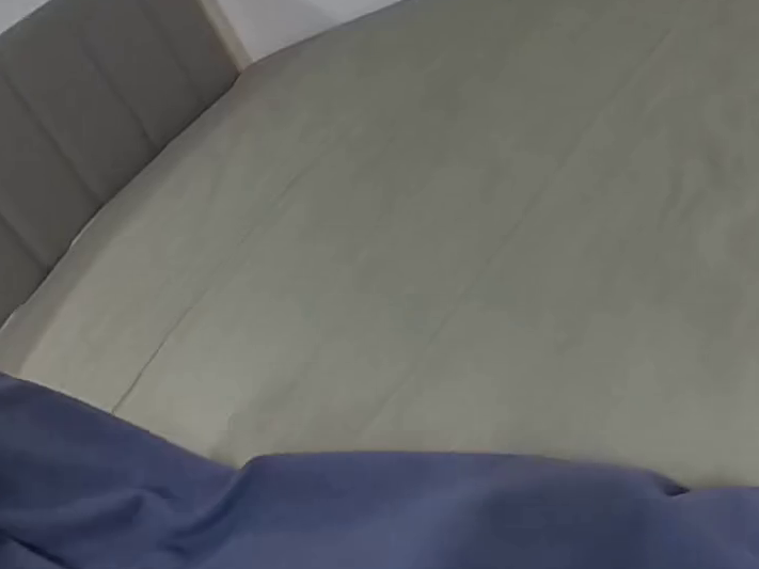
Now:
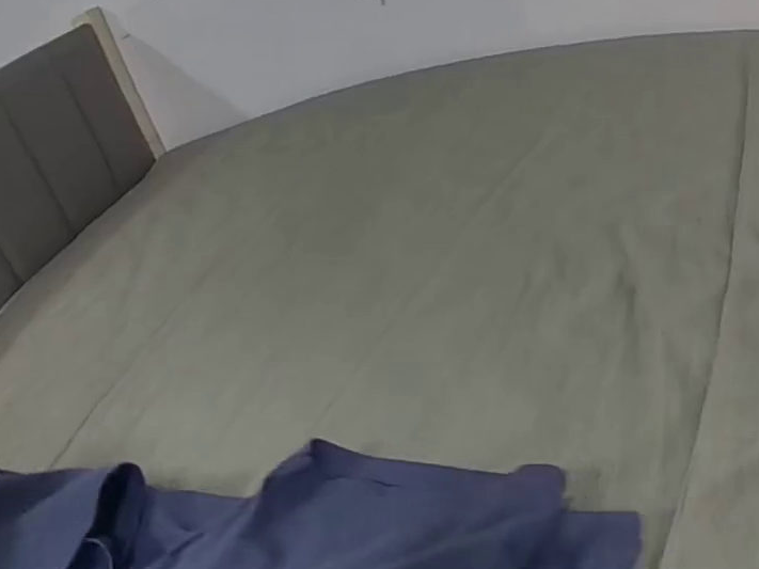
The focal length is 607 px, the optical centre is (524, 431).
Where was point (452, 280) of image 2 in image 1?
[583, 182]
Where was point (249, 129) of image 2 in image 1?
[340, 35]
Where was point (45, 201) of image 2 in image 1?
[124, 120]
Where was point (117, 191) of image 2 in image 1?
[201, 105]
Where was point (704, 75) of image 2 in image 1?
out of view
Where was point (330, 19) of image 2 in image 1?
out of view
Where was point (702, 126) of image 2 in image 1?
out of view
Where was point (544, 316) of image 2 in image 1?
[701, 227]
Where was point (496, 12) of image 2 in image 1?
out of view
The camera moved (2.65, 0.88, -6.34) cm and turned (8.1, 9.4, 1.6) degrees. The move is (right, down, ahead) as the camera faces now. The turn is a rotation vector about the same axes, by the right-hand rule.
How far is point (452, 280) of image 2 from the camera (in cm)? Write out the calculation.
Match in image 1: (583, 182)
Lens distortion: too large to triangulate
Depth by eye ~ 43.7 cm
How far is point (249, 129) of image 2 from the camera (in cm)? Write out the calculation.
Match in image 1: (340, 35)
Lens distortion: too large to triangulate
Depth by eye ~ 98.1 cm
